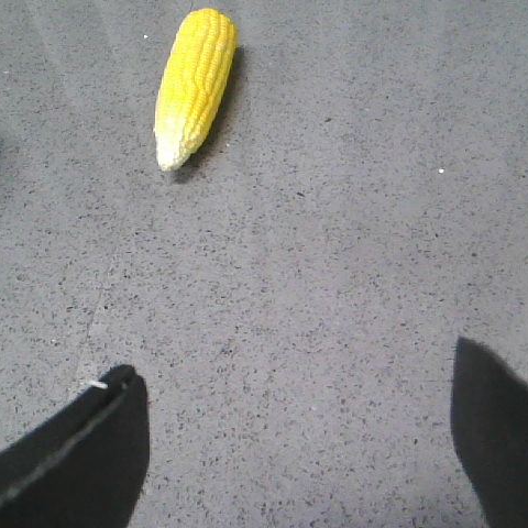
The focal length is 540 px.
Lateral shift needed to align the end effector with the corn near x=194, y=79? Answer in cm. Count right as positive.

-8.1

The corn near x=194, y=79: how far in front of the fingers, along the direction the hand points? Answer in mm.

337

